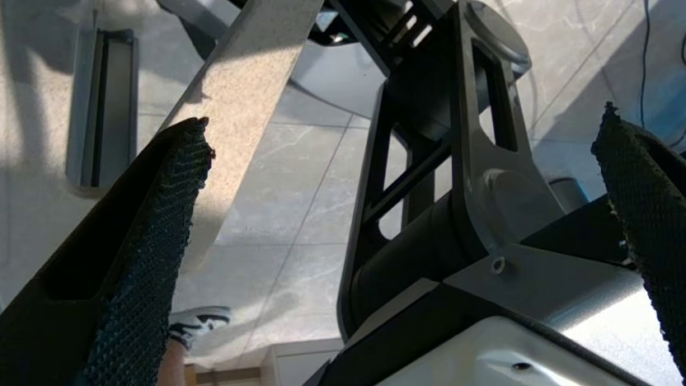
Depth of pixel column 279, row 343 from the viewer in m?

2.61

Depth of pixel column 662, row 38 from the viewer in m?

1.41

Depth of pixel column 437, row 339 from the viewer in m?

0.31

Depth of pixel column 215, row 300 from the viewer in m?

2.17

